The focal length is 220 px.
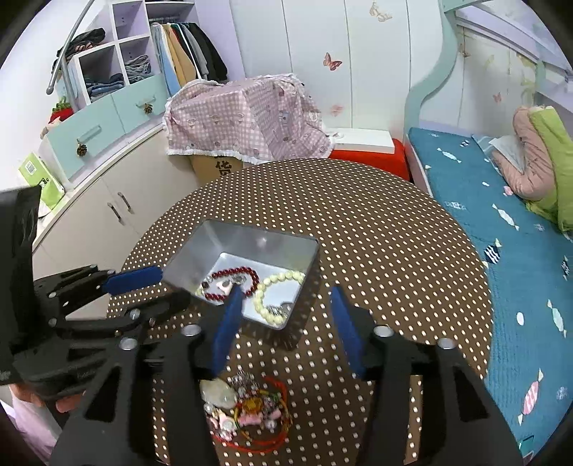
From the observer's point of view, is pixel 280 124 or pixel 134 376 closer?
pixel 134 376

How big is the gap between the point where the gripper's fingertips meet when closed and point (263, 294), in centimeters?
12.2

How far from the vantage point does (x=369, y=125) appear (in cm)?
133.6

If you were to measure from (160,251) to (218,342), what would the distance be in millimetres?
312

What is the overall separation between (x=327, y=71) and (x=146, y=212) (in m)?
1.359

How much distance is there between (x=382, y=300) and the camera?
0.217 metres

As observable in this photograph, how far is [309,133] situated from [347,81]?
0.476 m

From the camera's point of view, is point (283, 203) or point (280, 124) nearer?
point (283, 203)

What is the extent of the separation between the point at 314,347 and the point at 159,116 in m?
1.268

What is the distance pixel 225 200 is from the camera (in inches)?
15.61

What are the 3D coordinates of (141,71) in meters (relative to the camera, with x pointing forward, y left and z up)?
(0.756, 0.780, 0.880)

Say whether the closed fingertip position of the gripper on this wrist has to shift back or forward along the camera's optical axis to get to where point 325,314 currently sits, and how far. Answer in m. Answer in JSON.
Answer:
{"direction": "forward", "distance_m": 0.090}

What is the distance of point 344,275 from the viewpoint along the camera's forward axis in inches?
9.76

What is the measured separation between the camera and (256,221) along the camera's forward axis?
0.340m

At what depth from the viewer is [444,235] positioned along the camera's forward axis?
26.1cm

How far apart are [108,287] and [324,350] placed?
0.203 meters

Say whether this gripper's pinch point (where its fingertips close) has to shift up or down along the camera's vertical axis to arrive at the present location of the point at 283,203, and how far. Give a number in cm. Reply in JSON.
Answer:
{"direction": "up", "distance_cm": 8.6}

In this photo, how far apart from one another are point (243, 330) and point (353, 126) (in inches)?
60.91

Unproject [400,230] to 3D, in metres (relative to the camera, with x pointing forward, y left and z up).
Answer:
(0.282, -0.161, 0.005)

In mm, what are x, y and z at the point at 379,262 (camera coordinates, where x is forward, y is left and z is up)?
(252, -114, -35)

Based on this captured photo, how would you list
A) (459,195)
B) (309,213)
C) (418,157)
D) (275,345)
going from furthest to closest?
(418,157) → (459,195) → (309,213) → (275,345)

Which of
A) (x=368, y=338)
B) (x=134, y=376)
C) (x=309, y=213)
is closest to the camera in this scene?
(x=134, y=376)

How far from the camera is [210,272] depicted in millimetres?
278

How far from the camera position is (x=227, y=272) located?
269 millimetres

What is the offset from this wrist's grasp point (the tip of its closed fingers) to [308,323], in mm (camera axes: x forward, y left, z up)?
(85, -22, -56)

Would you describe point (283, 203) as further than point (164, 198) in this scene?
No

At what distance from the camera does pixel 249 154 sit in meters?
0.902
